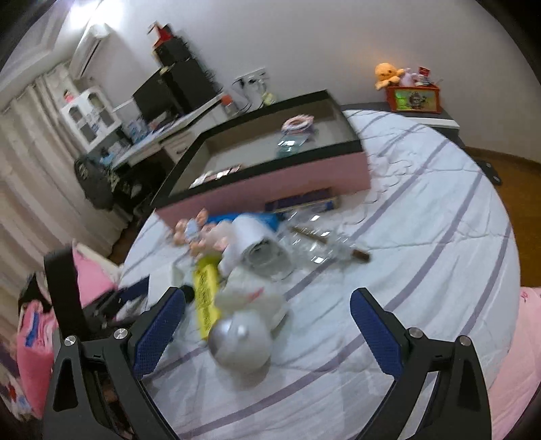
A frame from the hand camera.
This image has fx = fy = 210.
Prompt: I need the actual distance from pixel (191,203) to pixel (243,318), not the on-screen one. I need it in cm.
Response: 17.6 cm.

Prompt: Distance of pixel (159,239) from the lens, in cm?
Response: 29.8 cm.

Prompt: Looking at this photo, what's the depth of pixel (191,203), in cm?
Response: 24.8 cm.

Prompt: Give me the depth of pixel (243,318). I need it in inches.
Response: 4.6 in.

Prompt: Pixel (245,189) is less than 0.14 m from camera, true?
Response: No.

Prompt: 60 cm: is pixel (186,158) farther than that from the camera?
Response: No.

